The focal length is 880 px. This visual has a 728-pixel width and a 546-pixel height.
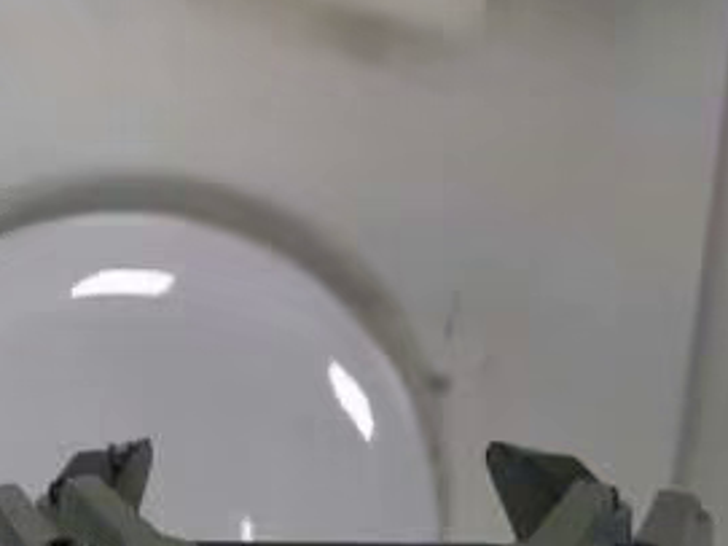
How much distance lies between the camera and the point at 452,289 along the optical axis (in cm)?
48.8

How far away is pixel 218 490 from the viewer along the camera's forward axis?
1.460ft

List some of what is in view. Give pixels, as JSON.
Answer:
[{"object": "plate", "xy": [114, 426]}]

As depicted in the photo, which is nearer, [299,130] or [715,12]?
[299,130]

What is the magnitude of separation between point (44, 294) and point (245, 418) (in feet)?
0.39

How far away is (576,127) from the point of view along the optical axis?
1.679 ft

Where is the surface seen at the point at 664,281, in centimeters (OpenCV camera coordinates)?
(17.1, 0.4, 52.3)

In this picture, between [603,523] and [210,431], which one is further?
[210,431]

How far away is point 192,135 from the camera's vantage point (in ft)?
1.49

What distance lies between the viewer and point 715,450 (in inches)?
20.28

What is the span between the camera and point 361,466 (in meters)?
0.46

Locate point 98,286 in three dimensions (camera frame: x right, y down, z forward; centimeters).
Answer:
(-13.2, 0.7, 42.3)

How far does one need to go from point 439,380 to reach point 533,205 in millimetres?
111

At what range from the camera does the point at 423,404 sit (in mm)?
481

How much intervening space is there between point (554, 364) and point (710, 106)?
0.593 ft

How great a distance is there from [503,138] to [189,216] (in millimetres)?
181

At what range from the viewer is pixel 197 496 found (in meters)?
0.44

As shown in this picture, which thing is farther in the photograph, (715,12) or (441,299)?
(715,12)
